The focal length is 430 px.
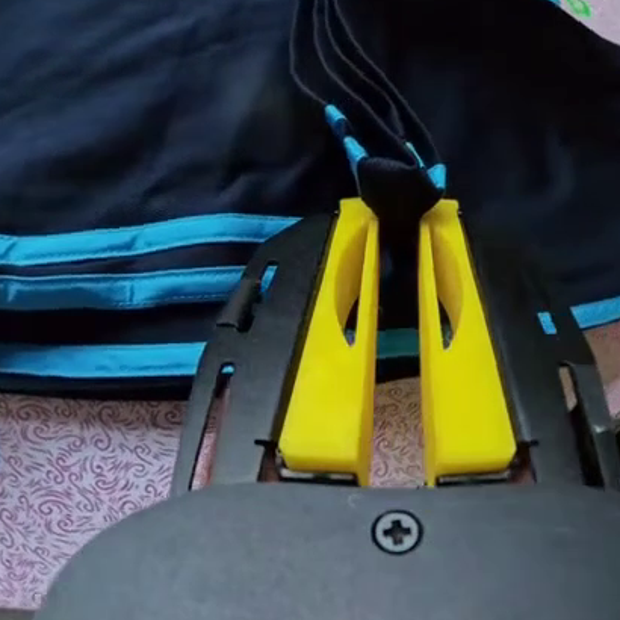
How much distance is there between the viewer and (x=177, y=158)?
18.9cm

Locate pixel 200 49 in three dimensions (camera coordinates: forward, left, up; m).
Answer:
(0.195, 0.064, 0.130)

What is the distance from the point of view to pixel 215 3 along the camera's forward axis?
198 millimetres

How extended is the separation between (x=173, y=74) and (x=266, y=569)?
212mm

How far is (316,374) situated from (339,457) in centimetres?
1.7

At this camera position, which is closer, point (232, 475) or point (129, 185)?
point (232, 475)

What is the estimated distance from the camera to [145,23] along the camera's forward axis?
0.19 metres

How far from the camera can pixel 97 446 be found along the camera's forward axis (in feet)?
0.62

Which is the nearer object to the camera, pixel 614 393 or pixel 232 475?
pixel 232 475

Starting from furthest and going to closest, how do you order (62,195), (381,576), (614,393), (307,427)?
(614,393)
(62,195)
(307,427)
(381,576)

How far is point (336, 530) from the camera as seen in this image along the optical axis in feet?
0.18

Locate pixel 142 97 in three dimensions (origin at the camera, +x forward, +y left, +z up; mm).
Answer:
(186, 86, 96)

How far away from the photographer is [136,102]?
185mm

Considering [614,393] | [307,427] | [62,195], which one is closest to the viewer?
[307,427]

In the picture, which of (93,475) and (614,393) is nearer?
(93,475)

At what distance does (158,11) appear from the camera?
0.626ft

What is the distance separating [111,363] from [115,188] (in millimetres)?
75

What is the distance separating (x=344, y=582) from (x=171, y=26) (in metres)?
0.24

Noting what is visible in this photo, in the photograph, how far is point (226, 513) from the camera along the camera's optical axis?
59 mm

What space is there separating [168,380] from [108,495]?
0.07m

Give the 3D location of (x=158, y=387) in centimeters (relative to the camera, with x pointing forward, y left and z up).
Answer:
(18.4, 6.6, -3.5)

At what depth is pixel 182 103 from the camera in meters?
0.19

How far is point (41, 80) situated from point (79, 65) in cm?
2.1
